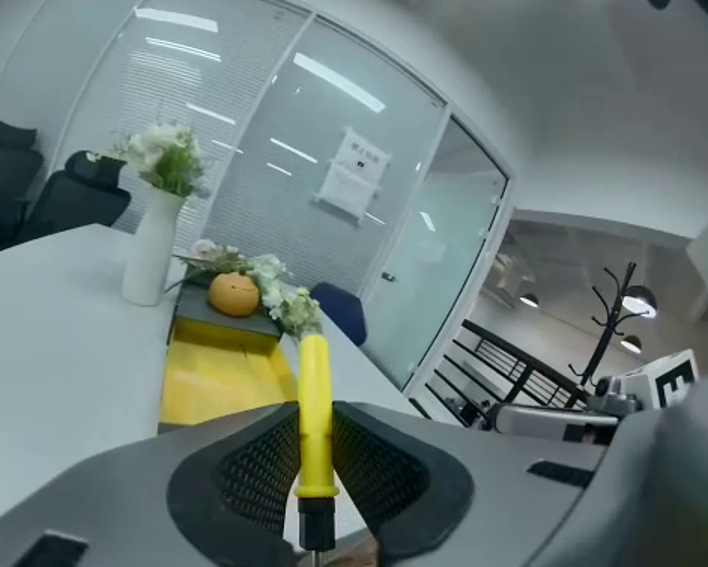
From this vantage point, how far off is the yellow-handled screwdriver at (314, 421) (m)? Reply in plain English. 0.1 metres or so.
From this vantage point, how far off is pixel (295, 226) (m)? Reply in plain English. 1.3 metres or so.
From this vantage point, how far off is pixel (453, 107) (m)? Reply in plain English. 1.4 metres or so.
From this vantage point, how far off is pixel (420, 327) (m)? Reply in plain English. 2.1 metres or so.
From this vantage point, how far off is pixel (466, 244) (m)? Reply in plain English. 2.0 metres or so.
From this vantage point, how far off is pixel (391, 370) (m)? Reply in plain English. 2.2 metres or so.
